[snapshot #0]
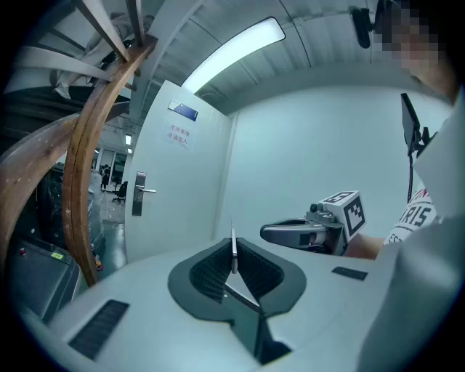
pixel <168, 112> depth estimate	79 centimetres
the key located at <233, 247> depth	10 centimetres
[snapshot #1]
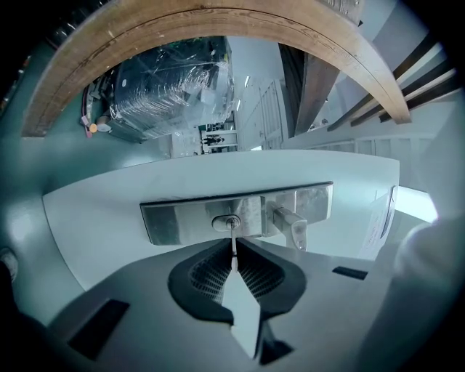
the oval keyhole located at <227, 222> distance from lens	15 centimetres
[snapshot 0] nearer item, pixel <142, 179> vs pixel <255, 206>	Pixel <142, 179>
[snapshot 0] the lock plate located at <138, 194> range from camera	70 centimetres
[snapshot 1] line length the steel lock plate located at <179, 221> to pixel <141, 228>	8 centimetres
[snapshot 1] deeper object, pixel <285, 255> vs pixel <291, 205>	Pixel <291, 205>
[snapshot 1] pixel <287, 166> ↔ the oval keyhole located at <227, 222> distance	13 centimetres
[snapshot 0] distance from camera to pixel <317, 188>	69 centimetres
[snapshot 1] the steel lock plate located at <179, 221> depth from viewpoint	14 centimetres
